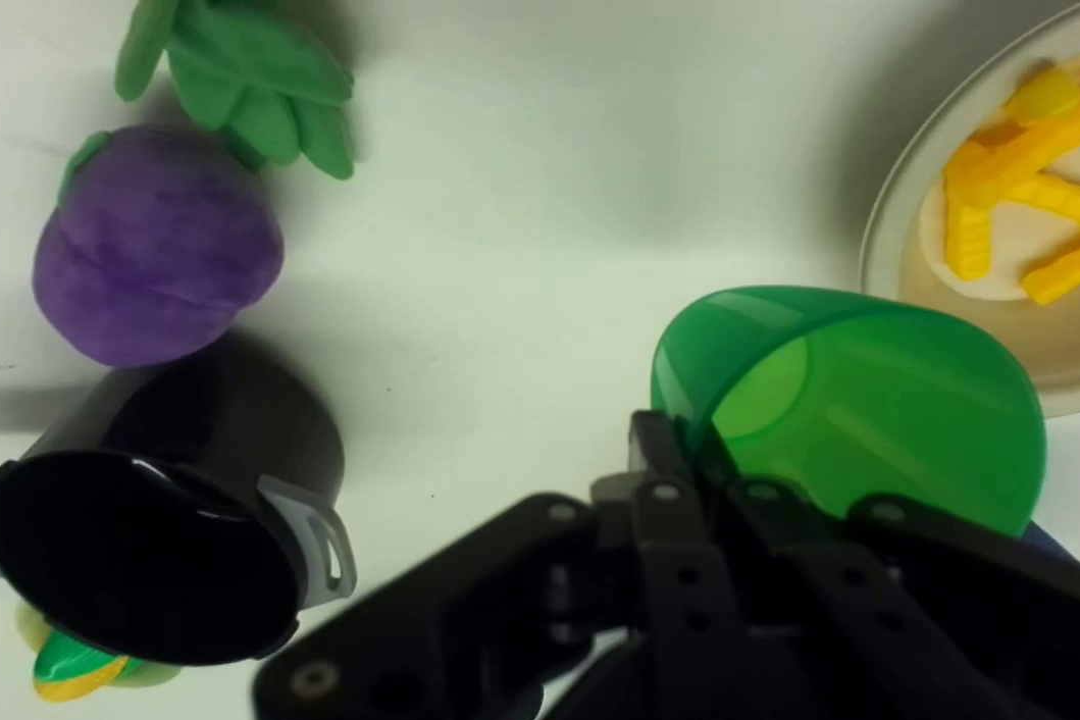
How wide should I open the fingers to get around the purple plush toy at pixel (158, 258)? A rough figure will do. roughly 8 centimetres
